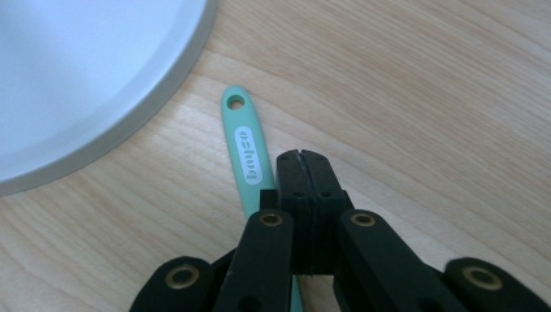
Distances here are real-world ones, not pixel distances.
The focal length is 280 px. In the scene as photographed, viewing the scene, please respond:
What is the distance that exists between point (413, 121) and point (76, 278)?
0.149m

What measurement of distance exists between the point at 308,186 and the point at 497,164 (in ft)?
0.285

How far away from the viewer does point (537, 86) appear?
0.122 meters

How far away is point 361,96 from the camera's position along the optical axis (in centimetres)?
12.4

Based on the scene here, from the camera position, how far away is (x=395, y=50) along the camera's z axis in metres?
0.131

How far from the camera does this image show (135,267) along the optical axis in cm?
10.7

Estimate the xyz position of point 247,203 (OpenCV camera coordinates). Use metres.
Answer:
(-0.010, 0.017, 0.101)

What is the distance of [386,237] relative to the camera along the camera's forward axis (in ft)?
0.209

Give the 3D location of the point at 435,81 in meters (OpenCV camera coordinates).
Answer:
(0.072, -0.033, 0.125)

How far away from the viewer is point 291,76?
0.423 ft

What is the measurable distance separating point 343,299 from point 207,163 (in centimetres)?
7.4

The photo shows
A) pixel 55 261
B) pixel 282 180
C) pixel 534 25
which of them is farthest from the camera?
pixel 534 25

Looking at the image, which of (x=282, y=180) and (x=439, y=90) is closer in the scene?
(x=282, y=180)

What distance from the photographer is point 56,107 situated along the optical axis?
0.386ft

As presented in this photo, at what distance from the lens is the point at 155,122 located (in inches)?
4.91

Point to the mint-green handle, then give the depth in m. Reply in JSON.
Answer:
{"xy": [247, 147], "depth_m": 0.114}

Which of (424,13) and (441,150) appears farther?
(424,13)

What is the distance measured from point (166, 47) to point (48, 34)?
0.057 m
